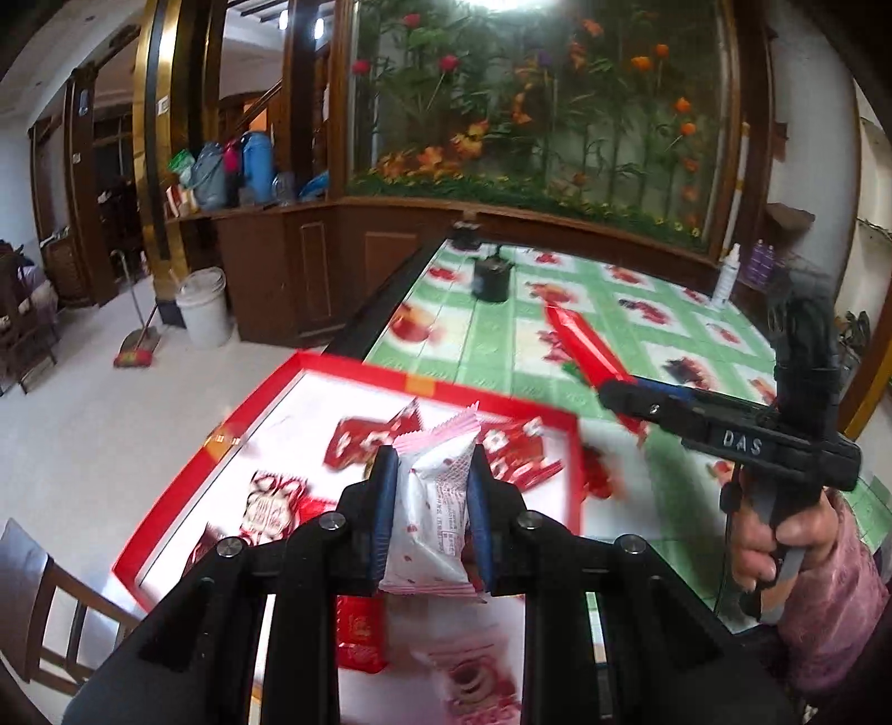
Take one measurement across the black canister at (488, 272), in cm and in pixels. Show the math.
Physical span: about 5.6 cm
Opposite edges: (473, 271), (511, 276)
Span in the image = sqrt((511 - 473)^2 + (276 - 271)^2) = 38 px
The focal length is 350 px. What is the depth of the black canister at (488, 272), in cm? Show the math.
Distance = focal length * physical span / span in the image = 350 * 5.6 / 38 = 51.6 cm
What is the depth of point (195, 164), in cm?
114.2
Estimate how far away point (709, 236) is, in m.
1.137
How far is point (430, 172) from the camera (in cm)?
127.2
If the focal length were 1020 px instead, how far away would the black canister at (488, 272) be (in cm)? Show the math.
Distance = focal length * physical span / span in the image = 1020 * 5.6 / 38 = 150.3 cm
